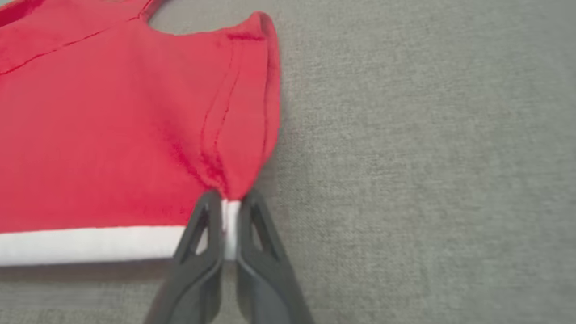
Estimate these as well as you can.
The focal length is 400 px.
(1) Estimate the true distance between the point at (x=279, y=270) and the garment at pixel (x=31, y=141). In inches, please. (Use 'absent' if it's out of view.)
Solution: 6.4in.
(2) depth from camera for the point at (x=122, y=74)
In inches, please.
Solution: 7.7in.
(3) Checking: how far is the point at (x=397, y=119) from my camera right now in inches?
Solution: 6.5in.
